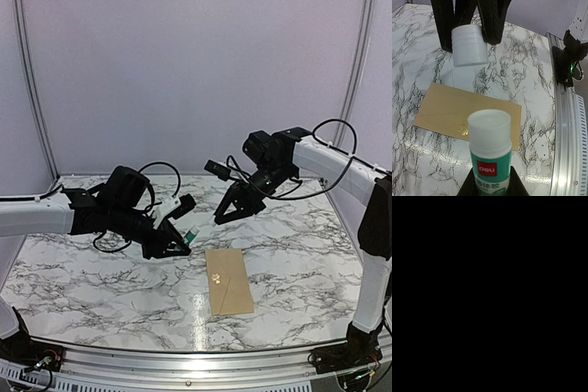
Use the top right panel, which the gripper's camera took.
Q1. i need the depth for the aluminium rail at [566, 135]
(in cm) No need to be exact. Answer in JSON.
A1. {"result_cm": 31}

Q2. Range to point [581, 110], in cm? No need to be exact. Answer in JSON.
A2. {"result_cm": 37}

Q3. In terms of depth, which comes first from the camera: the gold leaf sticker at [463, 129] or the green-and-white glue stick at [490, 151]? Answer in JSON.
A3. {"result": "green-and-white glue stick"}

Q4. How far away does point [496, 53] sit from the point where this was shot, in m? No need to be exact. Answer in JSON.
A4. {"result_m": 0.40}

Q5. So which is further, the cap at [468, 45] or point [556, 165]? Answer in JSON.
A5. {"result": "point [556, 165]"}

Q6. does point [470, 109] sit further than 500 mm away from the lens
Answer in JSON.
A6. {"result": false}

